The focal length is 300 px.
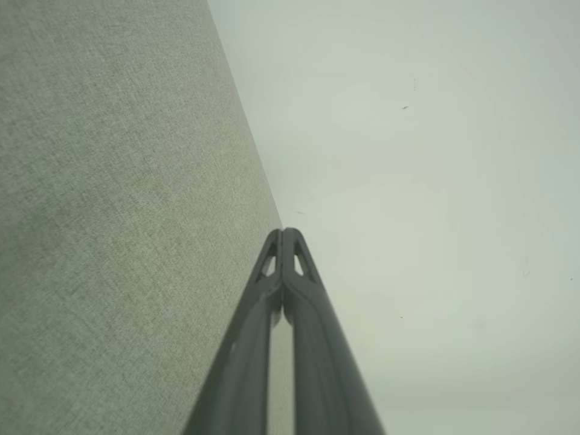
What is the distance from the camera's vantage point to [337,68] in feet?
1.473

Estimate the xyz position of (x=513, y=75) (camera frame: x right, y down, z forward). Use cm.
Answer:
(32.2, -20.4, 42.8)

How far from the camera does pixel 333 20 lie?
0.422 metres

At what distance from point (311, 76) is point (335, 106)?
0.191ft

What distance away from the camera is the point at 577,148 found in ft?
1.478

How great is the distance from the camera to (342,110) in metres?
0.476

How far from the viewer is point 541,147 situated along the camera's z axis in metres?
0.456

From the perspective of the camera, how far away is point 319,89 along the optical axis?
46.2 centimetres

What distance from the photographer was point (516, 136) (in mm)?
460

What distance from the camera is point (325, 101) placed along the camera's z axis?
47.0 centimetres

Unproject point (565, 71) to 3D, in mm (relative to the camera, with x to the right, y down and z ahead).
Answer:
(387, -205, 411)

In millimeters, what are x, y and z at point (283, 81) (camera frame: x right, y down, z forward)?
(-11, -213, 465)

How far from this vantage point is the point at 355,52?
0.438 metres
